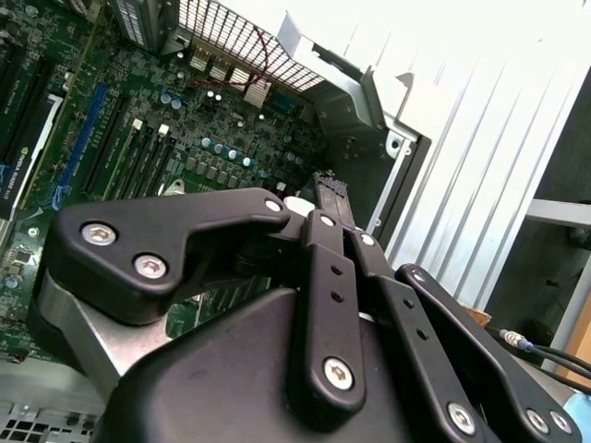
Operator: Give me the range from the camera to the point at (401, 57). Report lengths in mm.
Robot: 411 mm from the camera.
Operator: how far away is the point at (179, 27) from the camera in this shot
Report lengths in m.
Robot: 0.28 m.
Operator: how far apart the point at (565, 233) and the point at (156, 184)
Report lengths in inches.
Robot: I'd say 73 in.
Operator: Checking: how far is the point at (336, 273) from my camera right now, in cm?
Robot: 10 cm.
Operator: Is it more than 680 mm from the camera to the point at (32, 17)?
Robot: No.
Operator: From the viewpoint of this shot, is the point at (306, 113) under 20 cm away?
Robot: No.
